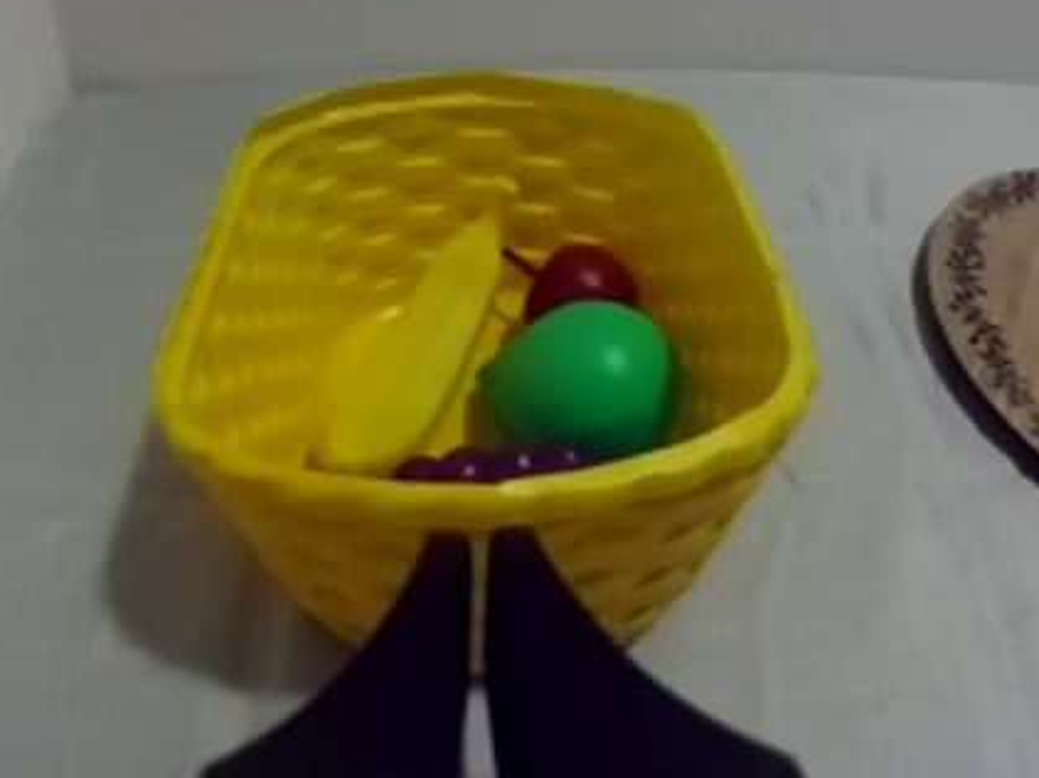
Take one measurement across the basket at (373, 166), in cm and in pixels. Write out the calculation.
Real size ≈ 19.4 cm
Edge pixels: (158, 358), (811, 358)
Apparent size = 811 - 158 = 653 px
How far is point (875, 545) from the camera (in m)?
0.327
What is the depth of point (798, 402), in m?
0.248
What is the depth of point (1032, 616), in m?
0.289
